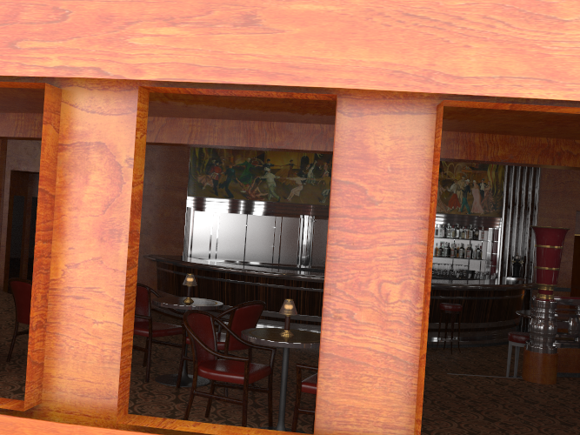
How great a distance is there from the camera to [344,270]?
131 inches

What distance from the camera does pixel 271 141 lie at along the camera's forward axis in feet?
19.1

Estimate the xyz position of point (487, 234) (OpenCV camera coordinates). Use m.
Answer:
(3.97, 0.34, 15.85)

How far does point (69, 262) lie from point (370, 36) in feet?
5.42

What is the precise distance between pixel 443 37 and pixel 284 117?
2.54 metres

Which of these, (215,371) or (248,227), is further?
(248,227)

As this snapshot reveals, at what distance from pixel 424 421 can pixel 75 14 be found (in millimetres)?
4332

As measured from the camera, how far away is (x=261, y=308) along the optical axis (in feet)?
21.7

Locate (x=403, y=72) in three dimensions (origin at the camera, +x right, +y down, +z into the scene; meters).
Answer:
(0.45, -0.57, 3.10)

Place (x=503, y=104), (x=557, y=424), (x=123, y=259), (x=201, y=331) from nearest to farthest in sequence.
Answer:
(x=503, y=104)
(x=123, y=259)
(x=201, y=331)
(x=557, y=424)

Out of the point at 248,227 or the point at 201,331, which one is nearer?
the point at 201,331

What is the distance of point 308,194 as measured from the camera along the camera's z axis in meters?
15.3

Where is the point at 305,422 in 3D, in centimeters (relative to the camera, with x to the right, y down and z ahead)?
(12, 155, 585)

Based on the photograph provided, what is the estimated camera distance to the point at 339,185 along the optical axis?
332 cm

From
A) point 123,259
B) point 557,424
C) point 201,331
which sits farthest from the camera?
point 557,424

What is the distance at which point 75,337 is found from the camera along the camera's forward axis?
3.44m

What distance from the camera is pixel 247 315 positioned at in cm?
648

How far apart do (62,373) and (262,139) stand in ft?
9.33

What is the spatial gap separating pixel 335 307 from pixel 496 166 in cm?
1300

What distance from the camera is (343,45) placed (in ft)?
10.2

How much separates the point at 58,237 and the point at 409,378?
167 cm

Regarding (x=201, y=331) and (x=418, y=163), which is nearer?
(x=418, y=163)

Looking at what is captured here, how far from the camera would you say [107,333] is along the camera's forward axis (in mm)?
3418
